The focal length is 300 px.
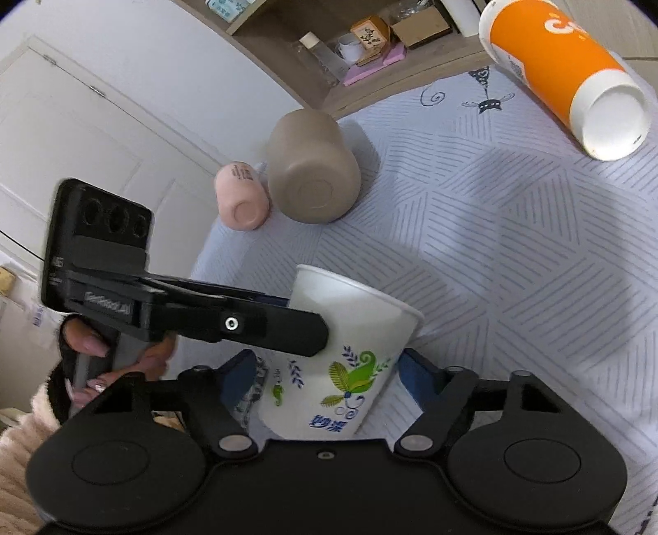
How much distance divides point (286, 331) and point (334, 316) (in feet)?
0.073

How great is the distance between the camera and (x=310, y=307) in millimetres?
139

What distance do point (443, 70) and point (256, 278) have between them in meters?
0.505

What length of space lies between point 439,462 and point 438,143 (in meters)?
0.236

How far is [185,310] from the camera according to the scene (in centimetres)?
11.2

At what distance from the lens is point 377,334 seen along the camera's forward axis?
0.435 ft

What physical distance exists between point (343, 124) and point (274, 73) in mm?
409

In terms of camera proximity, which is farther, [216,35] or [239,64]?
[239,64]

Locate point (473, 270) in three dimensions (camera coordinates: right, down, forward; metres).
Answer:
(0.083, -0.008, 0.157)

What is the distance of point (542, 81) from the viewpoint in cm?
12.2

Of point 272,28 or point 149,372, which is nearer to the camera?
point 149,372

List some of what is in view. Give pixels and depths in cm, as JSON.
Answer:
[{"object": "pink cup", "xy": [242, 197], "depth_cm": 32.5}, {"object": "tan mug", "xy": [312, 172], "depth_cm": 21.8}]

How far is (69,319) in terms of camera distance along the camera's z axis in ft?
0.522

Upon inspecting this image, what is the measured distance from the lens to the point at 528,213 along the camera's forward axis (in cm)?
14.5

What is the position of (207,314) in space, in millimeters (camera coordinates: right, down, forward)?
(-47, 12, 117)

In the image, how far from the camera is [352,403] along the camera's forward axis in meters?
0.137

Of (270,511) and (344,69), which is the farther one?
(344,69)

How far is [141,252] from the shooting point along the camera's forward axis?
0.622ft
